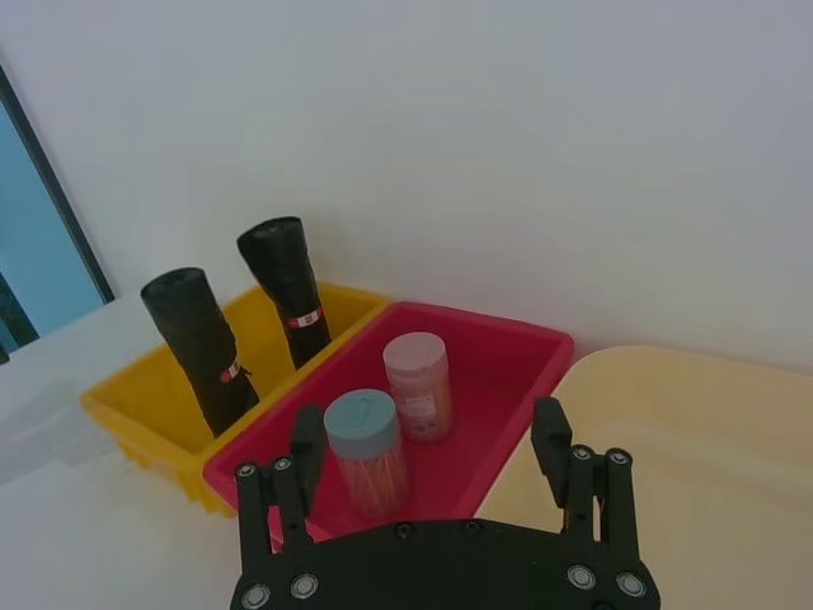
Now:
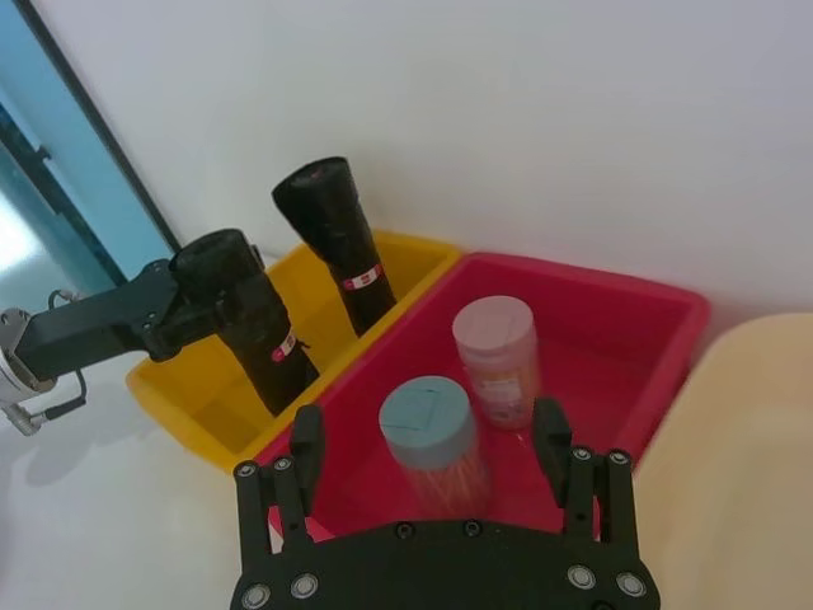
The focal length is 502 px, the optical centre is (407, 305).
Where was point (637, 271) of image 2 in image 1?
[523, 317]
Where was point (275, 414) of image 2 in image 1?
[216, 434]
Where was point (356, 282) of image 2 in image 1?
[300, 321]
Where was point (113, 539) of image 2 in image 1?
[53, 552]
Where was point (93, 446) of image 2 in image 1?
[27, 472]
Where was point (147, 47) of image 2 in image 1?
[117, 112]
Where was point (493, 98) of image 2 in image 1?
[419, 182]
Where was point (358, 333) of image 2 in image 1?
[297, 366]
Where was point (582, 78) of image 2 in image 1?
[482, 173]
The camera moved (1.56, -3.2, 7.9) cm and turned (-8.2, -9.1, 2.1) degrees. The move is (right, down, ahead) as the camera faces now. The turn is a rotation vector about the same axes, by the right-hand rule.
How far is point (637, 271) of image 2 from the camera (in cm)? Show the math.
Same point in image 1: (523, 317)
Lens distortion: small
Corrected for the turn = (523, 317) rotated by (8.2, 9.1, -2.1) degrees = (611, 237)
Parallax in y = 237 − 271 = -34 px
Pixels from centre = 237 − 305 = -68 px
Depth = (focal length × move down − pixels from centre × move ahead) / parallax = (502 × (-3.2) − (-68) × 7.9) / (-34) = (-1606.4 − (-537.2)) / (-34) = -1069.2 / (-34) = 31.4 cm
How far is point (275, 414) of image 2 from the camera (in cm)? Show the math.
Same point in image 1: (216, 434)
Lens distortion: small
Corrected for the turn = (216, 434) rotated by (8.2, 9.1, -2.1) degrees = (310, 361)
Parallax in y = 361 − 414 = -53 px
Pixels from centre = 361 − 305 = 56 px
Depth = (focal length × move down − pixels from centre × move ahead) / parallax = (502 × (-3.2) − 56 × 7.9) / (-53) = (-1606.4 − 442.4) / (-53) = -2048.8 / (-53) = 38.7 cm
